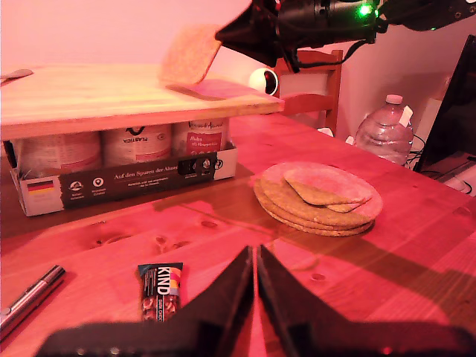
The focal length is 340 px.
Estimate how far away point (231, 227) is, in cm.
45.7
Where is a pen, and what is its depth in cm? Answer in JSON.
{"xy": [30, 297], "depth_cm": 30.0}
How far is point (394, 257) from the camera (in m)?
0.443
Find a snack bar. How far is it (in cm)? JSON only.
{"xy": [161, 290], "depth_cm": 32.4}
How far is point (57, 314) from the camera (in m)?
0.306
